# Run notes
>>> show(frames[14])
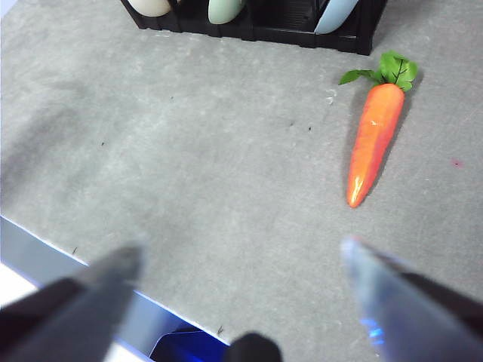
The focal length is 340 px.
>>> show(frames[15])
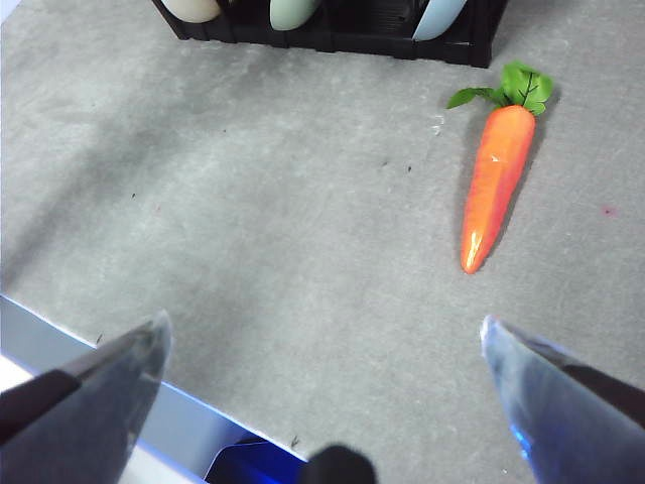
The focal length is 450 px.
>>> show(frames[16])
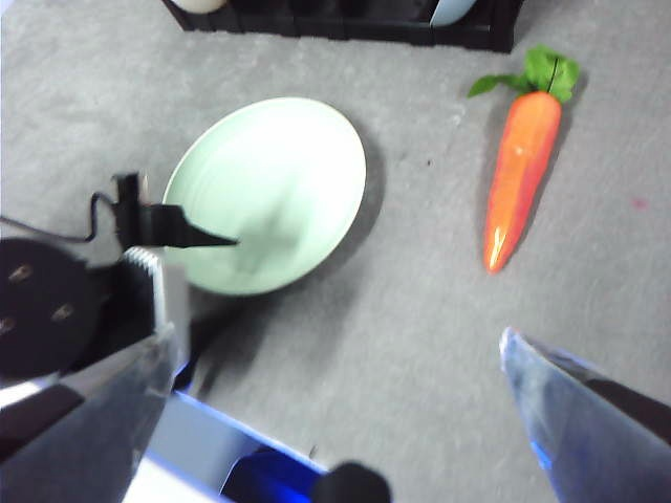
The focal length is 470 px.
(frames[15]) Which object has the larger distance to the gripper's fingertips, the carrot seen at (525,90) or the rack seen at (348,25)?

rack

